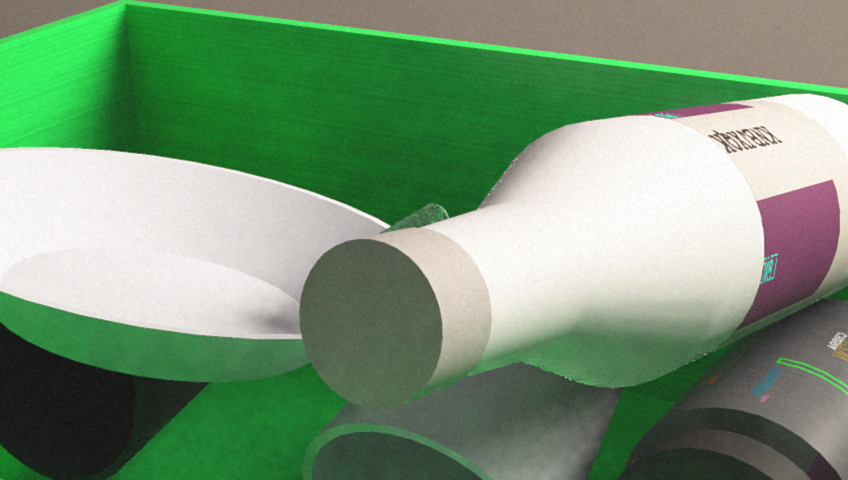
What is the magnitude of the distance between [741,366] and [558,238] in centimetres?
13.7

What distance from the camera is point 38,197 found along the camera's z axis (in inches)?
18.86

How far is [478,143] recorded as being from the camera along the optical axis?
0.557m

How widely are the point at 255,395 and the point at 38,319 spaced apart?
0.625 ft

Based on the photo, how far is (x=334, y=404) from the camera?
1.828 feet

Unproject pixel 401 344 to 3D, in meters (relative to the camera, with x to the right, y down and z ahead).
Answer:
(-0.004, 0.018, 0.275)

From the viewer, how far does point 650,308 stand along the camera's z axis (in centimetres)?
32.9

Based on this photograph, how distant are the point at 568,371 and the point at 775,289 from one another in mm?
65

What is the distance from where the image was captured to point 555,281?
1.000 ft

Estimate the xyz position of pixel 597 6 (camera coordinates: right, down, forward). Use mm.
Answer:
(350, -472, 3226)

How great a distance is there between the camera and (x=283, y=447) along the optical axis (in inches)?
20.87

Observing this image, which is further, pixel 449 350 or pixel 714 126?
pixel 714 126

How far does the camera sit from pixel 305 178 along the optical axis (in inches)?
23.78

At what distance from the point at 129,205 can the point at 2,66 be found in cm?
11.1

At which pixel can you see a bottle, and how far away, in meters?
(597, 255), 0.317 meters

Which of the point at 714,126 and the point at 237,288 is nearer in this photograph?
the point at 714,126

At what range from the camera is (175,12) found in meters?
0.610

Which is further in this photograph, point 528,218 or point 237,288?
point 237,288
